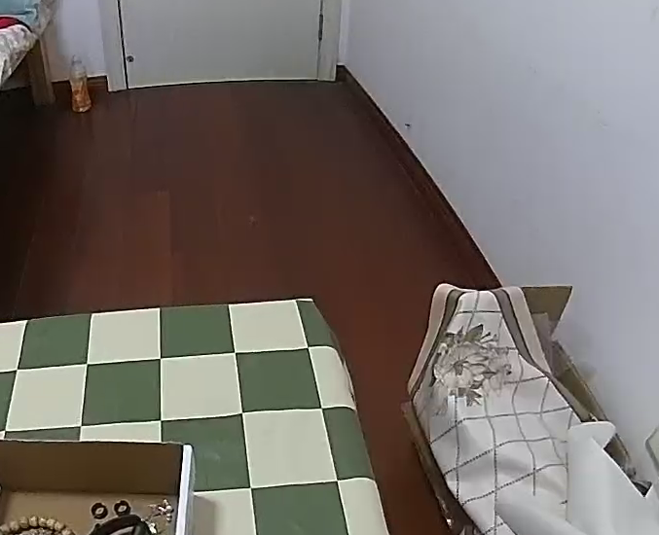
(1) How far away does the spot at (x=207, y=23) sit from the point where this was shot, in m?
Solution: 2.316
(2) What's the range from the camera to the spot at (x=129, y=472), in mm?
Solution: 452
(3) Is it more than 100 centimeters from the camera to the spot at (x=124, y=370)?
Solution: No
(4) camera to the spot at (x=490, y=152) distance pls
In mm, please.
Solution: 1416
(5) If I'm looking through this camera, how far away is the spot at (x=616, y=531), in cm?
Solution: 65.6
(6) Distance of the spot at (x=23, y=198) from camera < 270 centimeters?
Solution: Yes
